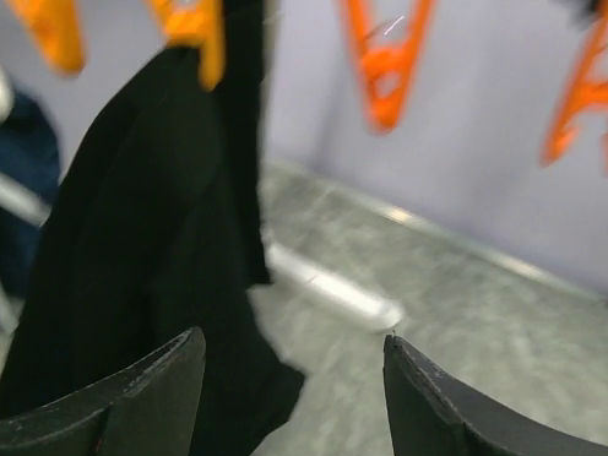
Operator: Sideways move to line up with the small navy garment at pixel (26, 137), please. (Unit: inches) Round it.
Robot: Looks like 6 inches to the left.
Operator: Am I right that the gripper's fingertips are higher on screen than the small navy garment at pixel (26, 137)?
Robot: No.
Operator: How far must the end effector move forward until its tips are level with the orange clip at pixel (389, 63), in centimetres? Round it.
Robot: The orange clip at pixel (389, 63) is 8 centimetres ahead.
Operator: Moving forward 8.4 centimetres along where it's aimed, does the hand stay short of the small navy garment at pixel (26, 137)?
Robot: Yes.
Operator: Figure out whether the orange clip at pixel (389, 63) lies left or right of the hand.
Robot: Right for the orange clip at pixel (389, 63).
